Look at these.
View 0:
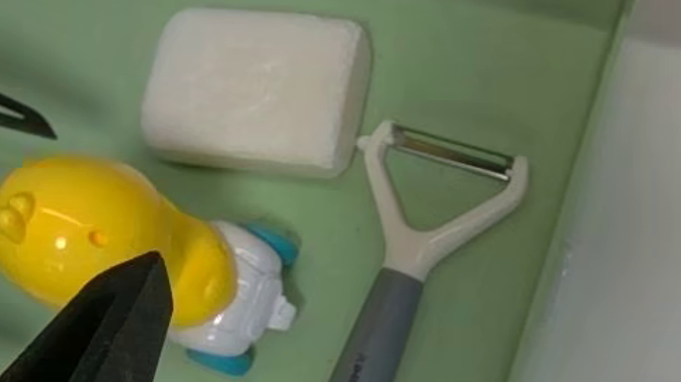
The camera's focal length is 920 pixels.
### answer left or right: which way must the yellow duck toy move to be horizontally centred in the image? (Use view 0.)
right

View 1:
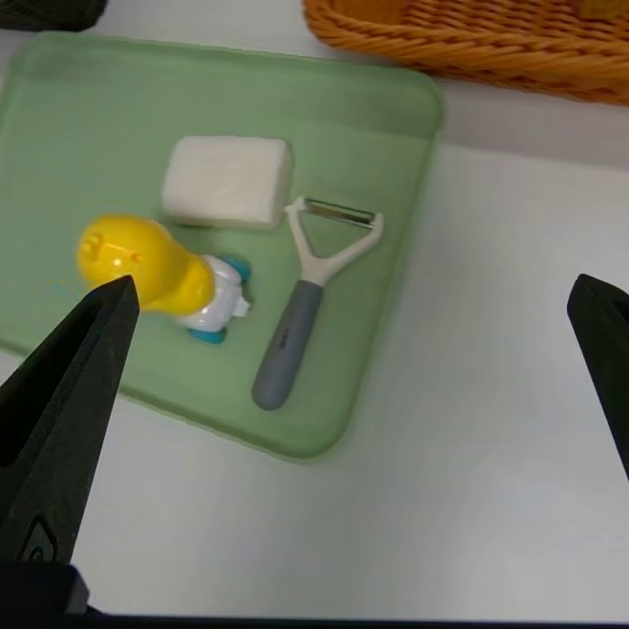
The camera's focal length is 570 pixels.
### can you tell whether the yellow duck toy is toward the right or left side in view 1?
left

